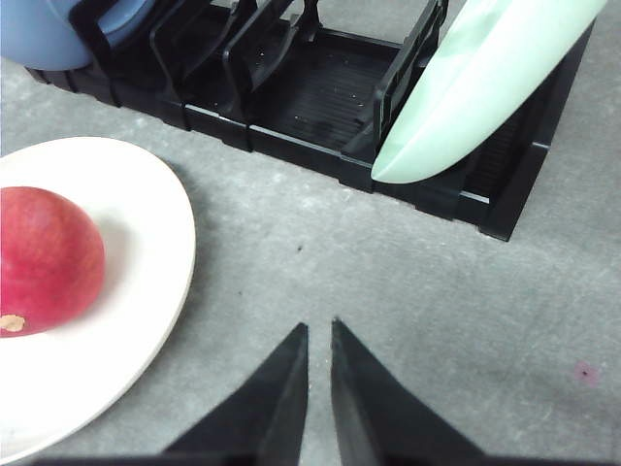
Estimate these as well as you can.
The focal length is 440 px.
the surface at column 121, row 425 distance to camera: 22.7 cm.
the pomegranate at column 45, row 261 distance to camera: 21.6 cm.
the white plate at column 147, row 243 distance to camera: 27.6 cm.
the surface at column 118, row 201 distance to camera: 30.2 cm.
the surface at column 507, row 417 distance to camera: 20.5 cm.
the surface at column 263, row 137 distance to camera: 29.0 cm.
